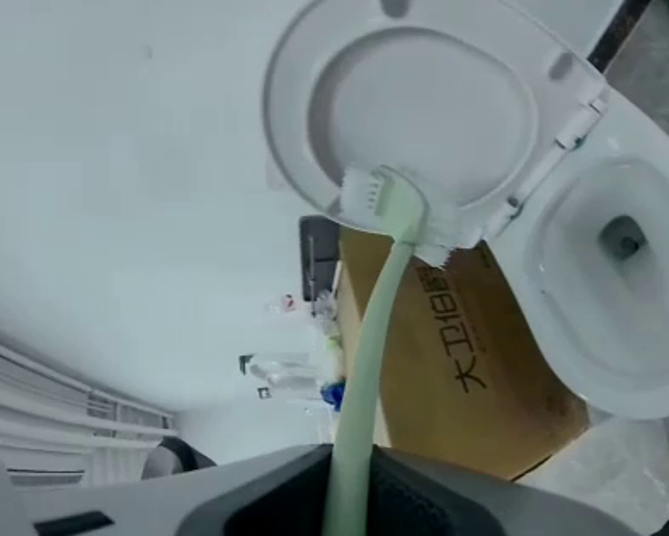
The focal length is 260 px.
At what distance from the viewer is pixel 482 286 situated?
0.626 metres

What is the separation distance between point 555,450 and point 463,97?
74.0cm

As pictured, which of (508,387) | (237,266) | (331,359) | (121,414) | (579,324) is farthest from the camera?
(121,414)

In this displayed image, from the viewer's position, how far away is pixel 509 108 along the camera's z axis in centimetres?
27.4

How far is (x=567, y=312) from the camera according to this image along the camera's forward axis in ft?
1.159

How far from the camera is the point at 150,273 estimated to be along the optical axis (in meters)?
0.861

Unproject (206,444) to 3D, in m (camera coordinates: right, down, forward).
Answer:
(-1.611, 2.067, 2.498)

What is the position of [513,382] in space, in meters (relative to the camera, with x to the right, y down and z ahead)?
(0.420, 0.252, 0.481)

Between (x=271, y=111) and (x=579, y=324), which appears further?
(x=579, y=324)

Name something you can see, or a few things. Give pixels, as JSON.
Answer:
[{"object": "handle", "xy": [363, 402]}, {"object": "bowl", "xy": [644, 290]}]

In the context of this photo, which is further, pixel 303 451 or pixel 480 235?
pixel 480 235

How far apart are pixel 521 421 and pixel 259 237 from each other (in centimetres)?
86.6

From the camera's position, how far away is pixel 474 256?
68.4 centimetres

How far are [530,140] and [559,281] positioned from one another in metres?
0.262

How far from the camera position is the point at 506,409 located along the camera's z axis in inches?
17.45

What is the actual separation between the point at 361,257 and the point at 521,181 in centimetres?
37.3

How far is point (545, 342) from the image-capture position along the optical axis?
35.4cm

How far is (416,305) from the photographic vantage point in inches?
22.51
